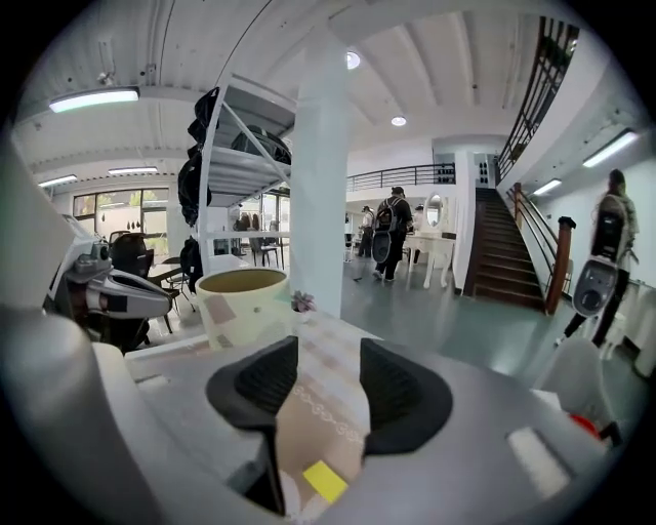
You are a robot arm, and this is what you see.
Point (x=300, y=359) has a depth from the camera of 12 inches.
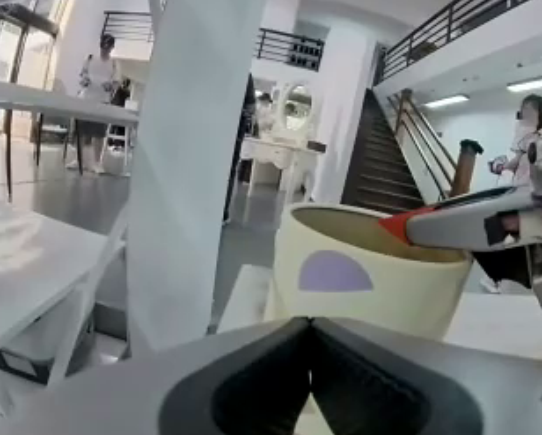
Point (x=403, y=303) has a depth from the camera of 6 inches.
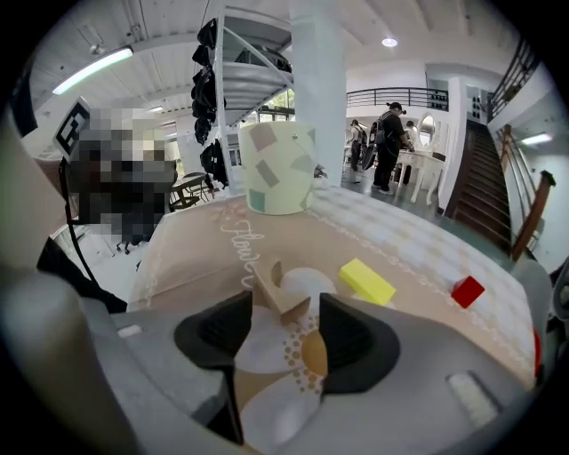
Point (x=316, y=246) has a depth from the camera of 8 inches.
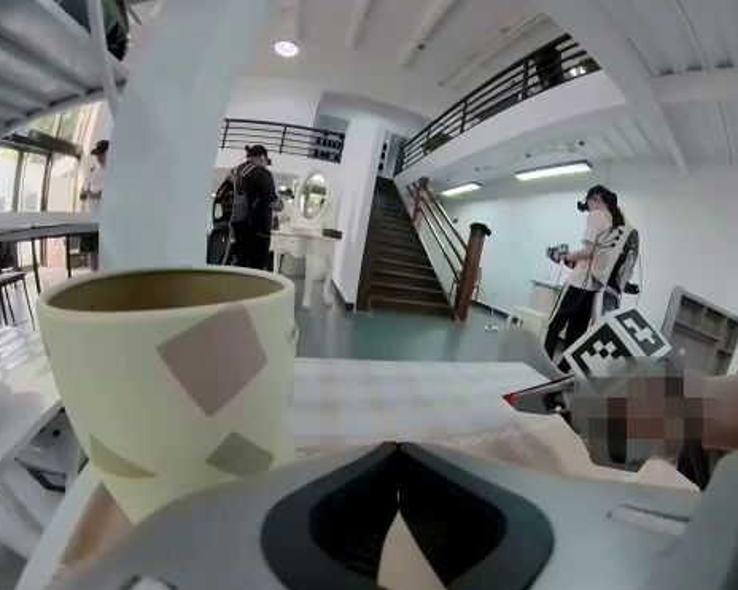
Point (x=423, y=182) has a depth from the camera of 186 inches.
